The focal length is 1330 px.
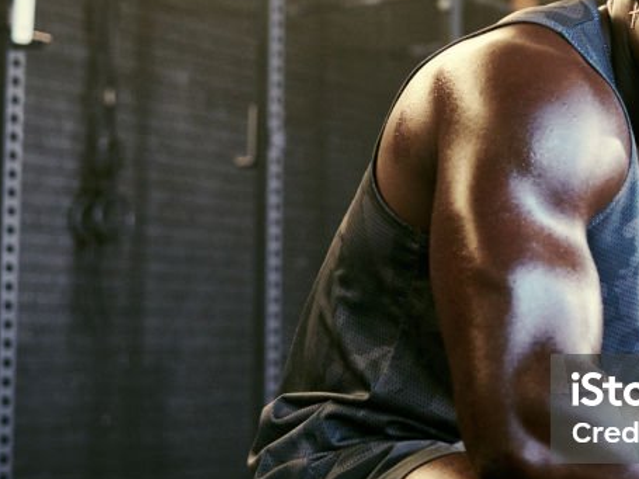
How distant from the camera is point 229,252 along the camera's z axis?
20.3ft

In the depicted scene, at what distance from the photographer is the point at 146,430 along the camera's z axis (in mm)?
5736

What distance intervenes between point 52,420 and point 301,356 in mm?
4020

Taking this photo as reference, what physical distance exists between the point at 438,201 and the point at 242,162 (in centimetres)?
298

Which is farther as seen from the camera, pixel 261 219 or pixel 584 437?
pixel 261 219

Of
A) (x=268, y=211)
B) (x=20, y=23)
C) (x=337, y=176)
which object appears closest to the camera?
(x=20, y=23)

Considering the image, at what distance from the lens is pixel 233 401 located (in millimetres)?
6211

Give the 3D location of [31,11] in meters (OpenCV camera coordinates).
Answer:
(-0.73, -0.58, 3.45)

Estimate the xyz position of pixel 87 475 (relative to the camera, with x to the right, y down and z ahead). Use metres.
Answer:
(-0.93, 0.95, 5.45)

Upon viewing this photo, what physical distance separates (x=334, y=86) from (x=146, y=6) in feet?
4.48

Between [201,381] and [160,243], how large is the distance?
666 mm

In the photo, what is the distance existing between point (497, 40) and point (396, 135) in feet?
0.48

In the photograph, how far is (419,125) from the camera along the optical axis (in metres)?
1.33

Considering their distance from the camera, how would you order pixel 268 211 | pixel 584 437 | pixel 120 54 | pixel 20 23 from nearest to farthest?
1. pixel 584 437
2. pixel 20 23
3. pixel 268 211
4. pixel 120 54

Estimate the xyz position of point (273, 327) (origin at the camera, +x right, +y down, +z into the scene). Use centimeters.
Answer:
(-14, 27, 415)

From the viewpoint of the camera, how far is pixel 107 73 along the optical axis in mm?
5602

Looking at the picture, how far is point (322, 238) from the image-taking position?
6.84 meters

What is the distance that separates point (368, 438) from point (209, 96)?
192 inches

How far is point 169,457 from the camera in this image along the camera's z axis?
230 inches

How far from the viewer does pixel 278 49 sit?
13.6ft

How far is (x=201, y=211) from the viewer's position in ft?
19.8

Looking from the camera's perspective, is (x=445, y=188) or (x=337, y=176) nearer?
(x=445, y=188)

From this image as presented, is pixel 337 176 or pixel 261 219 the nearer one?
pixel 261 219
